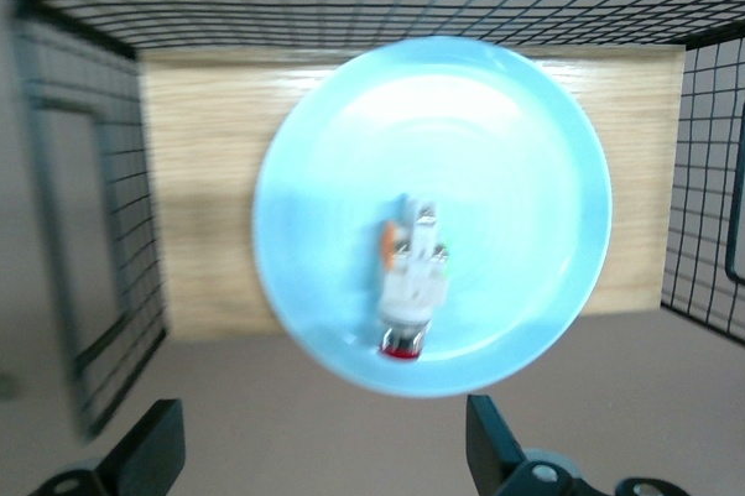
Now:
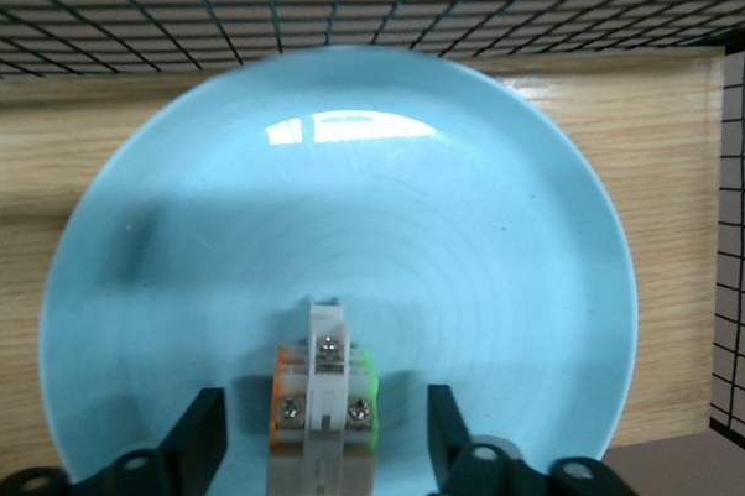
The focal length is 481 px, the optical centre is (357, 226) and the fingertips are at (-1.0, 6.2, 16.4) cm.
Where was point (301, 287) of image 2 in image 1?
[400, 186]
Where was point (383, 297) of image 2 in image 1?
[451, 196]
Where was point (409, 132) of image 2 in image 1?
[474, 92]
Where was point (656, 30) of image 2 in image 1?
[636, 33]
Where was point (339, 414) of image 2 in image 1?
[429, 251]
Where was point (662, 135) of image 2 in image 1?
[639, 102]
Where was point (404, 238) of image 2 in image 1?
[469, 159]
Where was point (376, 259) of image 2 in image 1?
[450, 171]
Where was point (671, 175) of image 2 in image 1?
[643, 130]
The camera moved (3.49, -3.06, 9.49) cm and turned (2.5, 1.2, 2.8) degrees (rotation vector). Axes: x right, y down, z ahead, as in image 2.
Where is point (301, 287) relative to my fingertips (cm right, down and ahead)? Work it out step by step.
In image 1: (400, 186)
Lens distortion: small
Corrected for the turn = (400, 186) rotated by (-2.5, -1.2, -2.8) degrees = (388, 205)
Disparity in x = 388 - 301 = 87 px
Pixels from centre = 388 - 357 = 31 px
Depth = (focal length · move right - pixels from centre · move ahead) / disparity = (481 · 3.49 - 31 · 9.49) / 87 = (1678.69 - 294.19) / 87 = 1384.5 / 87 = 15.9 cm
Right of the camera = (x - centre x) · depth / focal length = (301 - 357) · 15.9 / 481 = -1.9 cm
Down from the camera = (y - centre y) · depth / focal length = (287 - 226) · 15.9 / 481 = 2.0 cm
From the fingertips = (right, down, depth) - fingertips = (-1.9, 2.0, 15.9) - (-1.0, 6.2, 16.4) = (-0.9, -4.2, -0.5) cm
Between the fingers? no
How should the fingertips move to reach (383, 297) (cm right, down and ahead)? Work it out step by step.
In image 1: (451, 196)
Lens distortion: small
Corrected for the turn = (451, 196) rotated by (-2.5, -1.2, -2.8) degrees = (439, 213)
Disparity in y = 213 - 297 = -84 px
Pixels from centre = 213 - 226 = -13 px
Depth = (focal length · move down - pixels from centre · move ahead) / disparity = (481 · (-3.06) - (-13) · 9.49) / (-84) = (-1471.86 - (-123.37)) / (-84) = -1348.49 / (-84) = 16.1 cm
Right of the camera = (x - centre x) · depth / focal length = (383 - 357) · 16.1 / 481 = 0.9 cm
Down from the camera = (y - centre y) · depth / focal length = (297 - 226) · 16.1 / 481 = 2.4 cm
From the fingertips = (right, down, depth) - fingertips = (0.9, 2.4, 16.1) - (-1.0, 6.2, 16.4) = (1.9, -3.8, -0.3) cm
Between the fingers? no
